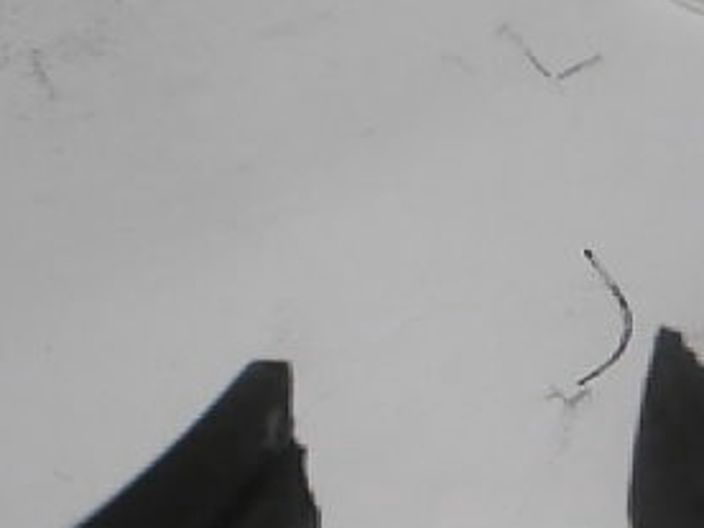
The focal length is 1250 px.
Measured from the camera, the spot at pixel [654, 149] is 373 mm away.
Looking through the camera, the spot at pixel [462, 220] is about 369 mm away.
Seen from the camera, the spot at pixel [575, 156] lies at a depth of 375 mm.
The spot at pixel [697, 304] appears at a camera distance of 349 mm.
The distance from the camera to the spot at pixel [230, 21] is 411 mm.
The estimated depth of the spot at pixel [371, 47] from the camera is 402 mm.
